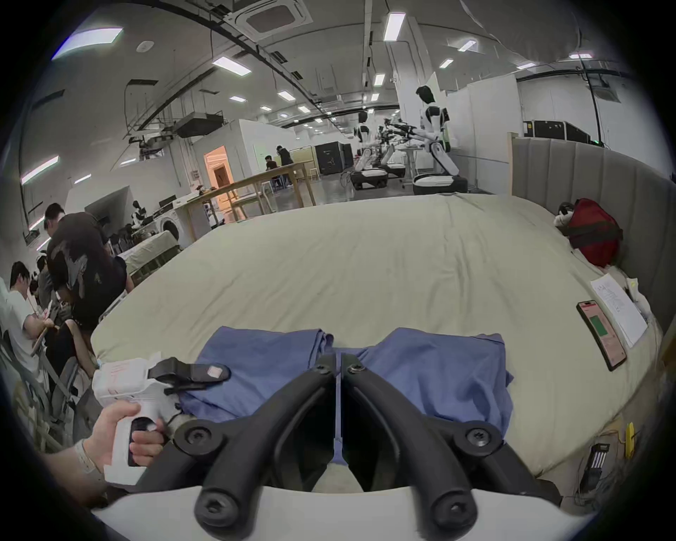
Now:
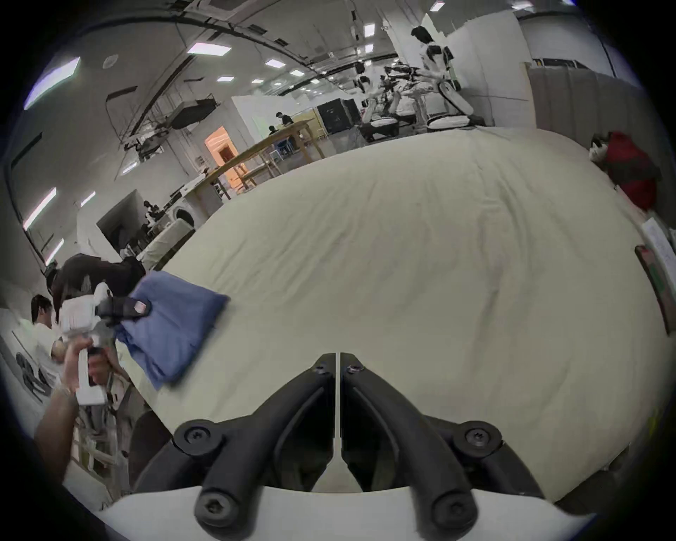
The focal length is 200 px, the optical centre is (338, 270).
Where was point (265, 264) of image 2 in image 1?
[258, 301]
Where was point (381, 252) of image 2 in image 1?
[354, 306]
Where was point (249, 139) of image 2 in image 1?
[245, 165]
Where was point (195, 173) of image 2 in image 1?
[187, 186]
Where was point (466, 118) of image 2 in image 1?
[450, 179]
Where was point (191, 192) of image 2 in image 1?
[183, 207]
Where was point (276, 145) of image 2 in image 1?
[270, 178]
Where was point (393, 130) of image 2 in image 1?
[381, 181]
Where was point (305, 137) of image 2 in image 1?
[298, 174]
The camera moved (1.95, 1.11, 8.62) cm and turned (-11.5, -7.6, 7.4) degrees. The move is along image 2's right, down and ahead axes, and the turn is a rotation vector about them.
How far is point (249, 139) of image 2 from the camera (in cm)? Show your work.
In image 1: (245, 165)
Lens distortion: too large to triangulate
Estimated depth ≈ 541.1 cm
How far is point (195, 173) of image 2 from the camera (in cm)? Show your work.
In image 1: (187, 186)
Lens distortion: too large to triangulate
Estimated depth ≈ 561.8 cm
